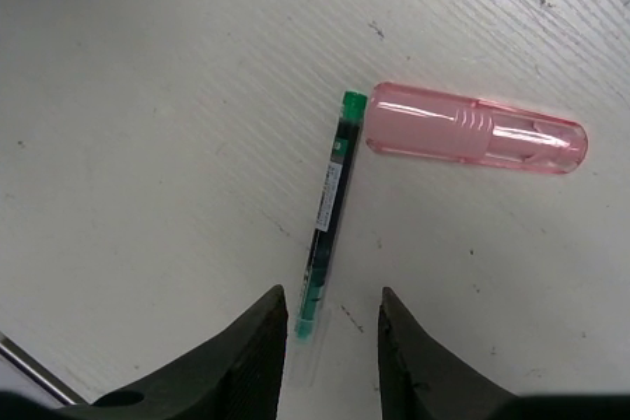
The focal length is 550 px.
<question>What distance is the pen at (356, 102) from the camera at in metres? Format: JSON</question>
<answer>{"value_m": 0.221}</answer>
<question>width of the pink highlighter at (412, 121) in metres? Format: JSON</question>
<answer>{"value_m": 0.025}</answer>
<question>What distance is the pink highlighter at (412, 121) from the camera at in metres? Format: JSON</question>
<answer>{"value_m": 0.212}</answer>
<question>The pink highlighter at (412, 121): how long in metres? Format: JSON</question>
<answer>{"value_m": 0.086}</answer>
